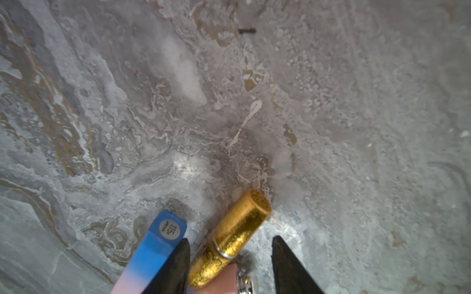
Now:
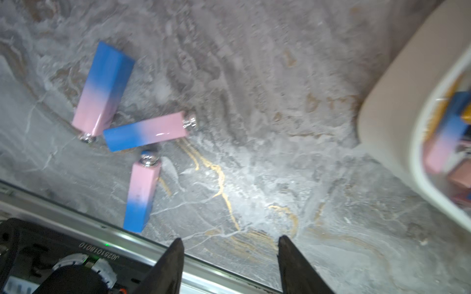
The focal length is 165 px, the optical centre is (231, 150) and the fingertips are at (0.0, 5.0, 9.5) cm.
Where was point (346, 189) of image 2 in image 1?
out of view
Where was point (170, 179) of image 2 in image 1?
out of view
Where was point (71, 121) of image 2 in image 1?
[103, 269]
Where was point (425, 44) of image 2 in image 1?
out of view
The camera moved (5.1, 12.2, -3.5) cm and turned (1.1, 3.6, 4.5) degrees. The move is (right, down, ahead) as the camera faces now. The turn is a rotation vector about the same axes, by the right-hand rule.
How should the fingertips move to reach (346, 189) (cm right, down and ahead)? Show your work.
Same point in image 1: out of view, so can't triangulate
Depth: about 18.0 cm
Right of the camera: about 12.6 cm
Down from the camera: about 4.0 cm
Offset = (right, down, depth) - fingertips = (12.6, 4.0, 18.0) - (0.0, 5.0, 9.5) = (12.6, -1.0, 8.5) cm
Is that point where the fingertips would close? no
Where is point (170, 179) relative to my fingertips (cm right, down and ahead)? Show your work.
Same point in image 1: out of view, so can't triangulate
Depth: about 17.1 cm
Right of the camera = (x - centre x) * depth / focal length = (170 - 231) * 17.1 / 165 = -6.3 cm
Down from the camera = (y - centre y) * depth / focal length = (179 - 150) * 17.1 / 165 = 3.0 cm
Offset = (right, down, depth) - fingertips = (-6.3, 3.0, 17.1) - (0.0, 5.0, 9.5) = (-6.3, -2.0, 7.6) cm
Is that point where the fingertips would close? no
